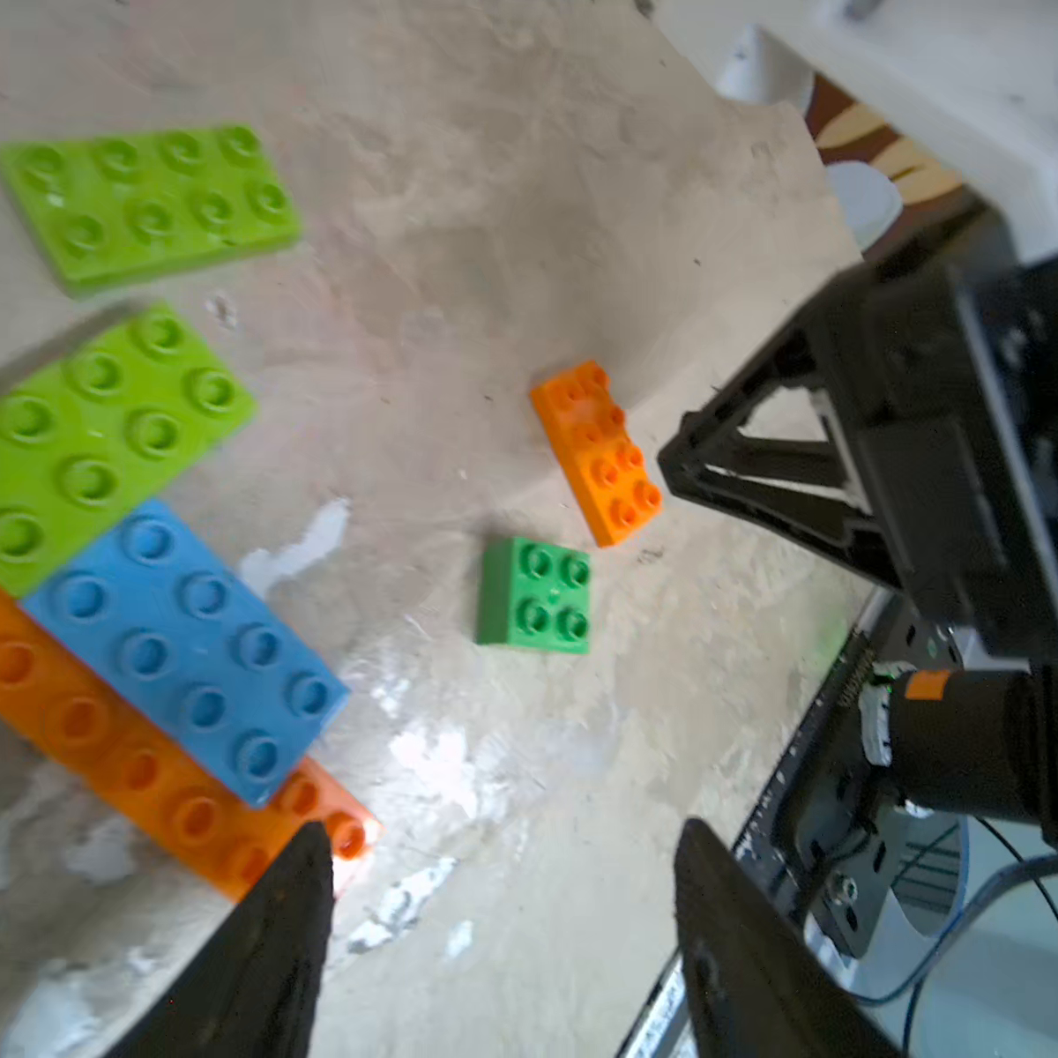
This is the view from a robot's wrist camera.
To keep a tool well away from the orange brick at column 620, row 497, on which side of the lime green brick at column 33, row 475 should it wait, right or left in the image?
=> left
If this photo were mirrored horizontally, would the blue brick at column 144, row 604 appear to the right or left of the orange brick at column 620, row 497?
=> right
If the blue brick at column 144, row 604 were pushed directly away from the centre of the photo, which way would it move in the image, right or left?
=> left
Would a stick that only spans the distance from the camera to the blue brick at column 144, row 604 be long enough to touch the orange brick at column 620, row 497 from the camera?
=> no
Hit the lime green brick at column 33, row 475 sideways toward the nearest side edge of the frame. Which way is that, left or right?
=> left
